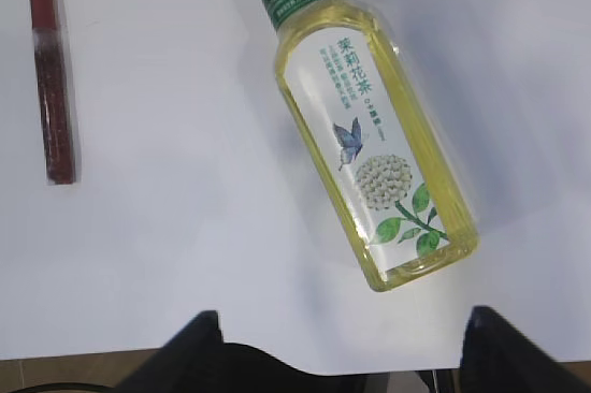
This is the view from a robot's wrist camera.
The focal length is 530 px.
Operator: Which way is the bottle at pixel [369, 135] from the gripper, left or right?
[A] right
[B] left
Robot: A
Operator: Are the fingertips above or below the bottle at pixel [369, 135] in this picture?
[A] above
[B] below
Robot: B
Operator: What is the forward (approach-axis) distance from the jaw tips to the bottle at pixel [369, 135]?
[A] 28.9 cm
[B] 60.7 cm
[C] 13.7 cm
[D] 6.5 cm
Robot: C
